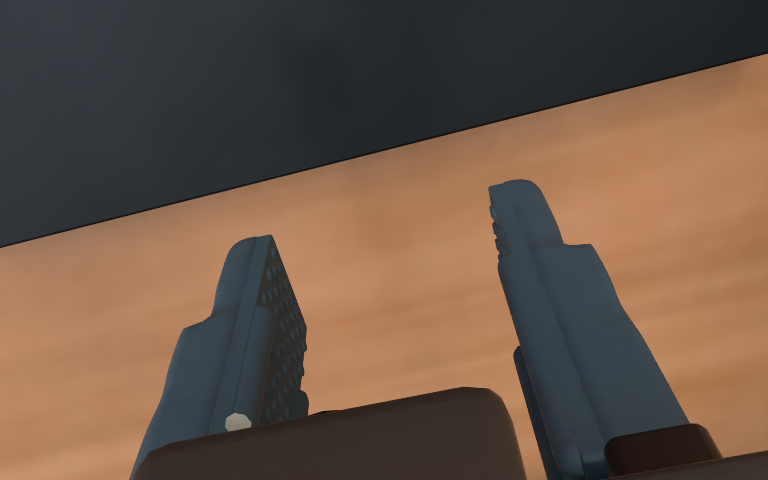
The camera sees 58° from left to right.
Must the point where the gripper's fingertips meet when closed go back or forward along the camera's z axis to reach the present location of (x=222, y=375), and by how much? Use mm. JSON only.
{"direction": "back", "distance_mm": 43}

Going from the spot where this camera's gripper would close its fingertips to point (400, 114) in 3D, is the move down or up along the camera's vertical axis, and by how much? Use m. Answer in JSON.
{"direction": "up", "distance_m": 0.059}

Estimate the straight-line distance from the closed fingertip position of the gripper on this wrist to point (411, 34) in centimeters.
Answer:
15.3

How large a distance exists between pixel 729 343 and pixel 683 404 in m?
0.05

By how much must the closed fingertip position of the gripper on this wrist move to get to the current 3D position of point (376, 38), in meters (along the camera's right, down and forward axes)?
(-0.005, -0.087, 0.124)

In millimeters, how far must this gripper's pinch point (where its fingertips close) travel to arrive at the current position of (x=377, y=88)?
152

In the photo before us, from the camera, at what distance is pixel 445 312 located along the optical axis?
395 mm

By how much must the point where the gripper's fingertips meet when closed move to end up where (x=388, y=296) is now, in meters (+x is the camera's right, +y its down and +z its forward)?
(0.001, 0.027, 0.229)

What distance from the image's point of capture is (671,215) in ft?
1.21

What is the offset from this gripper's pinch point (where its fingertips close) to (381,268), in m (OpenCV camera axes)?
(-0.003, 0.011, 0.219)

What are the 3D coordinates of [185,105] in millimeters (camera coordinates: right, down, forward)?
(-84, -57, 293)

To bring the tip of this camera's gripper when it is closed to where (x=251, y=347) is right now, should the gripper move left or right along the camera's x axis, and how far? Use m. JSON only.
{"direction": "left", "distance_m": 0.025}

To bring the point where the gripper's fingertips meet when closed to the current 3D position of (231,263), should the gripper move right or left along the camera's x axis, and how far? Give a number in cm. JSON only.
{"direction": "left", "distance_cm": 3.4}

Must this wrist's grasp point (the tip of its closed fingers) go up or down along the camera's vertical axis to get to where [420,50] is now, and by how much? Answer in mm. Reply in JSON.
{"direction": "up", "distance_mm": 83}

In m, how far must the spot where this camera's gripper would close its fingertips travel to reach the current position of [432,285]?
0.23

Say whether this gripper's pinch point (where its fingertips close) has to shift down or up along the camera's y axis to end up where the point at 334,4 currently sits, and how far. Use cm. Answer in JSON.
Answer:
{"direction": "up", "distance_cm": 9.8}

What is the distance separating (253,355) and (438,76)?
0.20 meters

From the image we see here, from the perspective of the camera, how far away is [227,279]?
140 millimetres

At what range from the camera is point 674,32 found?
288 mm

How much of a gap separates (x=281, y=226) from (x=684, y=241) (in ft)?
0.72
